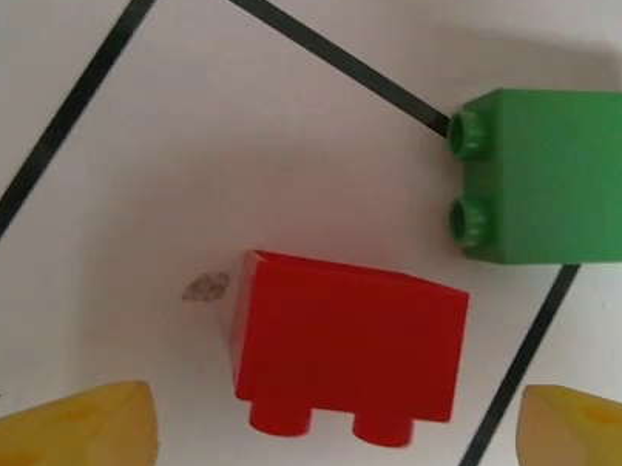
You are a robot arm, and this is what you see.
**Can you measure the red brick @ (351,343) to point (417,283) in centimeters?**
1.5 cm.

**Distance of the red brick @ (351,343) from the lens in centimeters?**
8.7 cm.

**What distance separates point (249,156) from the camera in centimeters?**
11.5 cm.

